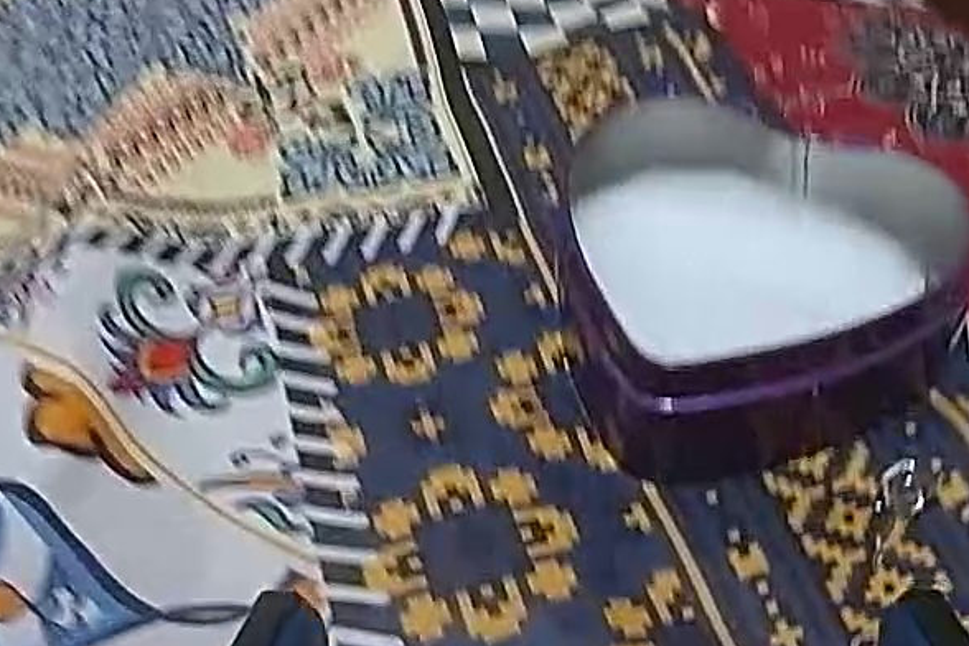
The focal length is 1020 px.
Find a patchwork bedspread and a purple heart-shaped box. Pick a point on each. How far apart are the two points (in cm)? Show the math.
Patchwork bedspread: pixel (46, 246), depth ≈ 23.3 cm
Purple heart-shaped box: pixel (679, 416), depth ≈ 19.9 cm
Offset across the image ≈ 16.4 cm
Depth offset = 23.3 − 19.9 = 3.4 cm
Straight-line distance = √(offset across the image² + depth offset²) = √(16.4² + 3.4²) = 16.7 cm
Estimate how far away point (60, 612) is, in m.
0.165
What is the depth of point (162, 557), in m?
0.185
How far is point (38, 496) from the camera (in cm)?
17.4
